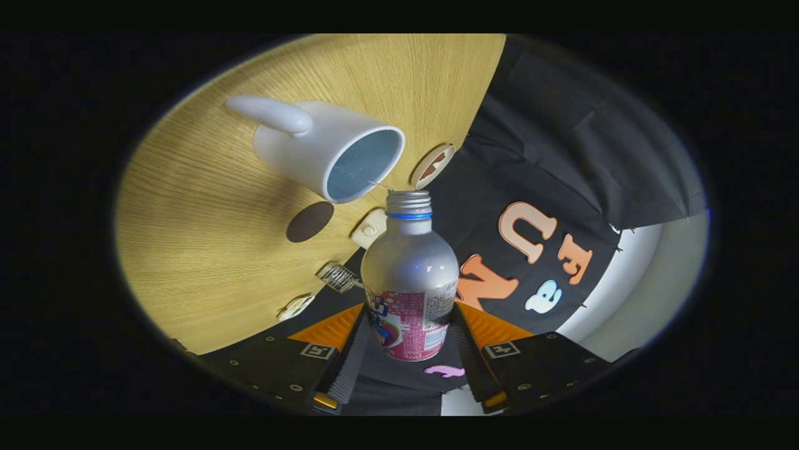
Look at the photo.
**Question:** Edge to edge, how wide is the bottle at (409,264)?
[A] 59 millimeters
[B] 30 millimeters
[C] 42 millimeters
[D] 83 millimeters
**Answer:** A

